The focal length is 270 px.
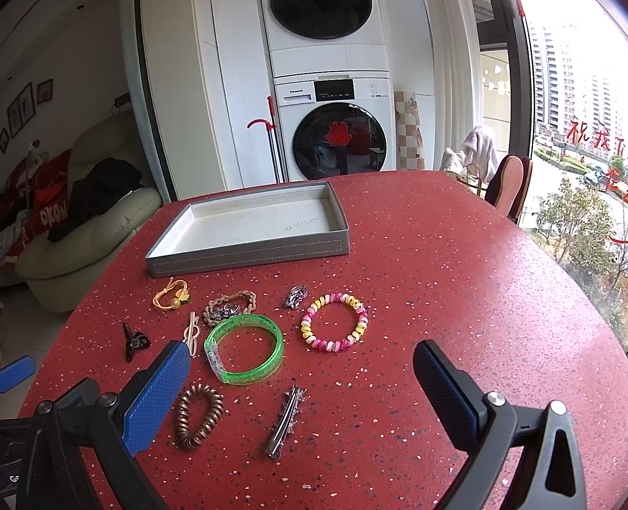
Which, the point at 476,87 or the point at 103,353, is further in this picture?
the point at 476,87

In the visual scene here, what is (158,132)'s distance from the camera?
97.3cm

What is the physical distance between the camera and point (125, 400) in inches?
2.29

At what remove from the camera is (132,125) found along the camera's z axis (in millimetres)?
1205

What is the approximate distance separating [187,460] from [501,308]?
13.08 inches

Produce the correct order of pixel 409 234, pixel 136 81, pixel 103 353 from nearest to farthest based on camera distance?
pixel 103 353
pixel 409 234
pixel 136 81

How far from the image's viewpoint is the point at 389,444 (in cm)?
14.6

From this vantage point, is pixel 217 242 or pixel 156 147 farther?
pixel 156 147

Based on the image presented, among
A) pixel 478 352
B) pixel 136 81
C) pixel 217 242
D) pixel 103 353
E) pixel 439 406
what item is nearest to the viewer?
pixel 439 406

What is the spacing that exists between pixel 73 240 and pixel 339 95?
1.469 m

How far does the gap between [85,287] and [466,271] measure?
143.7cm

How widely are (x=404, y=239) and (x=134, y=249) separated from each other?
507mm

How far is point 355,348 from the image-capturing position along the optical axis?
0.226 m

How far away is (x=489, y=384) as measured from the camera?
168 millimetres

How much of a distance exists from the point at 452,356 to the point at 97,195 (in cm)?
149.2

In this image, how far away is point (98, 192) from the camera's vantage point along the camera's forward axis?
990 mm

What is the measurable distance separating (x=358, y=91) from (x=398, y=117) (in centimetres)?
28.5

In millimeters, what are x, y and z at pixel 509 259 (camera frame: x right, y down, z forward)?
(277, 3, 301)

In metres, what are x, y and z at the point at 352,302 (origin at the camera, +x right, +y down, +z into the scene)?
(0.040, 0.049, 0.267)

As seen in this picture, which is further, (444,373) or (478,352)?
(478,352)

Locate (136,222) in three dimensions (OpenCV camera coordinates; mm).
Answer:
(-741, -144, 927)

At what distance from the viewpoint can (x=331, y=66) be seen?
1.078 m

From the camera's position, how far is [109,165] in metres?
1.096
